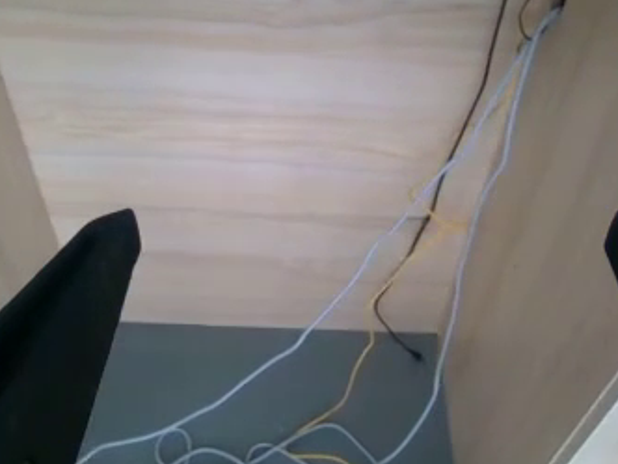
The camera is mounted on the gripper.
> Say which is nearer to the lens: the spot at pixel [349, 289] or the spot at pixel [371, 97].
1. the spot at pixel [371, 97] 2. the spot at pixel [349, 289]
1
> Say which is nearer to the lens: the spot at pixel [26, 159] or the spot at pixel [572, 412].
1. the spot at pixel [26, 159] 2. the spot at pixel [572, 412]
2
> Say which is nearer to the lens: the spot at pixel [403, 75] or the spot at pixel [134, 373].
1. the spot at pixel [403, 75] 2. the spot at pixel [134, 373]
1
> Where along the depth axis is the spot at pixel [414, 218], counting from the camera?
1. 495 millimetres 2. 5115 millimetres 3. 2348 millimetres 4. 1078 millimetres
4
